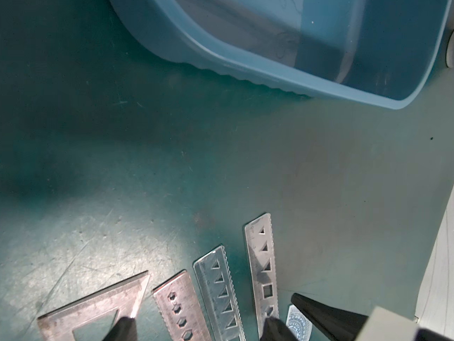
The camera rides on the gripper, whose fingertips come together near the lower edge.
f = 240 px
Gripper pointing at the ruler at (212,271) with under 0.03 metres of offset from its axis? No
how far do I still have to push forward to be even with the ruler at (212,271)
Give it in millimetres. 91 millimetres
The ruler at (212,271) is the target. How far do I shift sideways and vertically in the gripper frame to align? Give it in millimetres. Right: 10 millimetres / down: 55 millimetres
